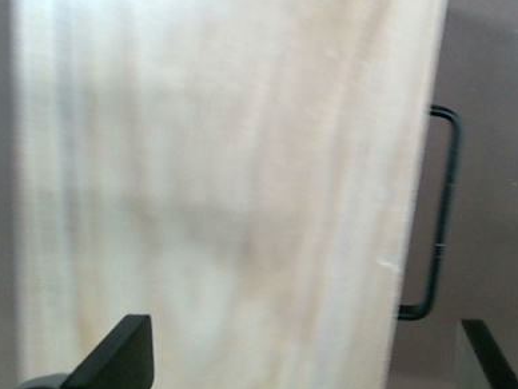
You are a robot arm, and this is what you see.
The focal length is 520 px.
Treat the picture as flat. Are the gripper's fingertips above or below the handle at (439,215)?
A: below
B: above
A
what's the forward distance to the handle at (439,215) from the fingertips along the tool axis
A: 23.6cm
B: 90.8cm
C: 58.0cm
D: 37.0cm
D
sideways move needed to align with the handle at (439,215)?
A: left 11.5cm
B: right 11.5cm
B
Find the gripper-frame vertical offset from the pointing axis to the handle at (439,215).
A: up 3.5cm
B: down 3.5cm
B
